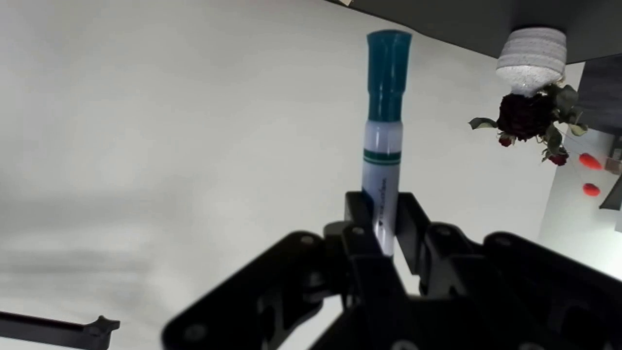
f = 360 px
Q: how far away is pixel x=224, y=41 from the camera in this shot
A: 53.6 cm.
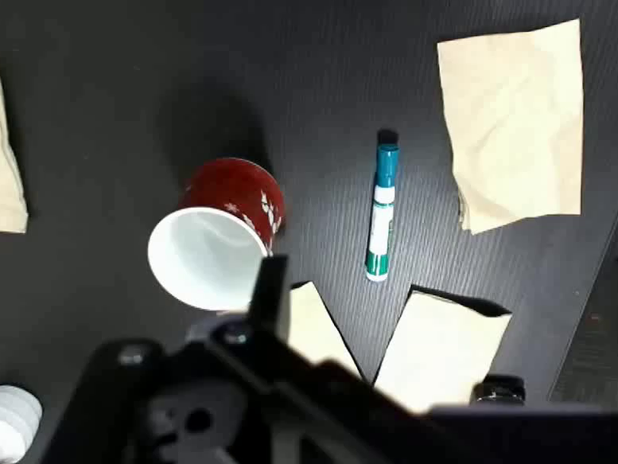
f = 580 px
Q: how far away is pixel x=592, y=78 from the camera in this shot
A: 44.4 cm.
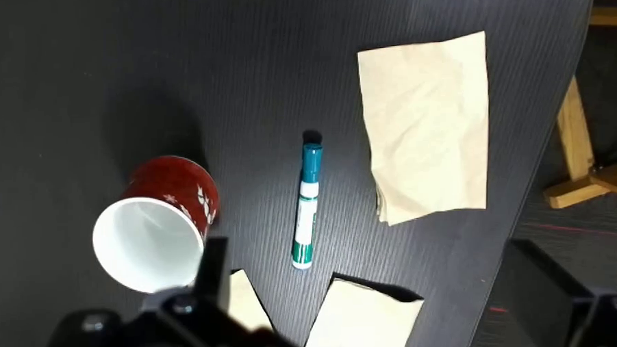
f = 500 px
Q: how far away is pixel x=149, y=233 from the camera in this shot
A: 47.8 cm.
